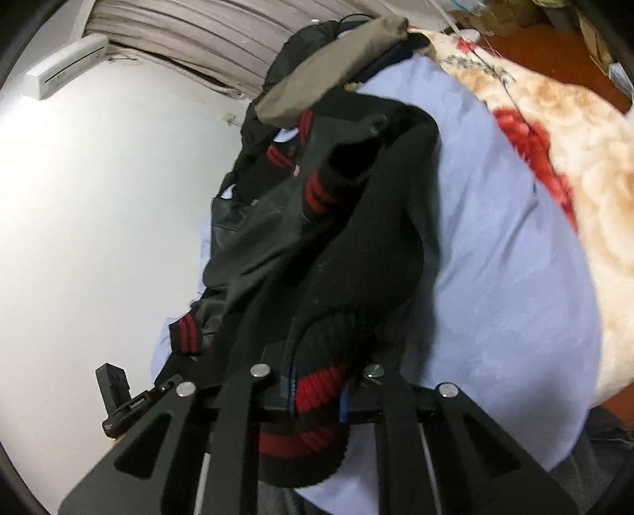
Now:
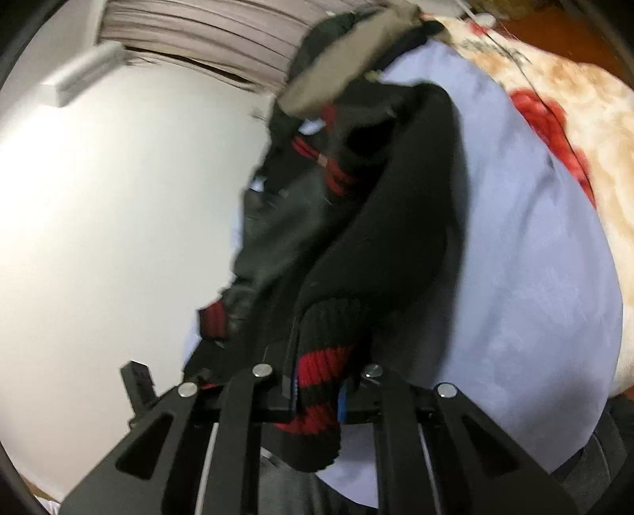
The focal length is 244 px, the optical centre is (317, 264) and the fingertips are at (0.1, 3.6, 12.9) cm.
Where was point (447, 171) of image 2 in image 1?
[428, 192]
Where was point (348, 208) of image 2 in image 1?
[325, 226]
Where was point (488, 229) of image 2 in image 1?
[469, 256]
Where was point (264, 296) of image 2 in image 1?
[238, 308]
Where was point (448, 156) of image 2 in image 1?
[429, 177]
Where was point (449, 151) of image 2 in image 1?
[430, 172]
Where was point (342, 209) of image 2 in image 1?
[319, 226]
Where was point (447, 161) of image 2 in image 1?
[427, 182]
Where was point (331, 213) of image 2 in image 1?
[308, 229]
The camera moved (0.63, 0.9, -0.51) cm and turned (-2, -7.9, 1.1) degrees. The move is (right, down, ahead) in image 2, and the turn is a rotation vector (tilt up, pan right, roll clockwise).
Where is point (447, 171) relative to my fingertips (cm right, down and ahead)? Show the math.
Match in image 1: (428, 192)
Lens distortion: too large to triangulate
Estimated depth ≈ 13.5 cm
Right of the camera ≈ 8.6 cm
Down from the camera ≈ -6.1 cm
From the fingertips = (right, down, depth) − fingertips = (8.6, -6.1, 13.5) − (0.1, 3.6, 12.9) = (8.5, -9.7, 0.6) cm
Between the fingers? no
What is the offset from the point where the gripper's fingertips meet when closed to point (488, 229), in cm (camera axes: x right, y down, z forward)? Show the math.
Match in image 1: (469, 256)
Lens distortion: too large to triangulate
Estimated depth ≈ 11.1 cm
Right of the camera ≈ 9.6 cm
Down from the camera ≈ -1.9 cm
From the fingertips = (right, down, depth) − fingertips = (9.6, -1.9, 11.1) − (0.1, 3.6, 12.9) = (9.5, -5.5, -1.8) cm
Between the fingers? no
